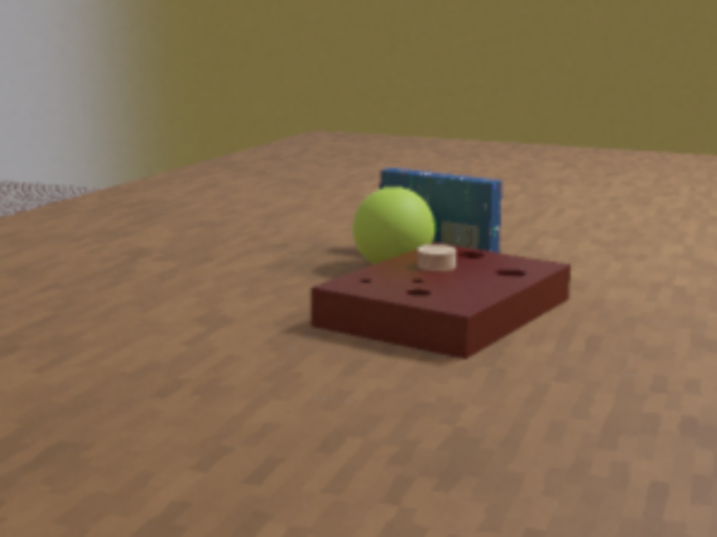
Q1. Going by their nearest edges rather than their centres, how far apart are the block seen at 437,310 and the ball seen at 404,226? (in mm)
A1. 7 mm

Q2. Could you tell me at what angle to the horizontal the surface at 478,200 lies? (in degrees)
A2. 90 deg

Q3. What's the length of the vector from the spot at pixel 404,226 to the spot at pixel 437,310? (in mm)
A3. 183 mm

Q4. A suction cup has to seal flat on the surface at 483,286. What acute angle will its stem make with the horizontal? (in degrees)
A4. 90 deg

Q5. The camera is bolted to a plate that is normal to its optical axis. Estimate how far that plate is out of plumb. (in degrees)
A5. 14 deg

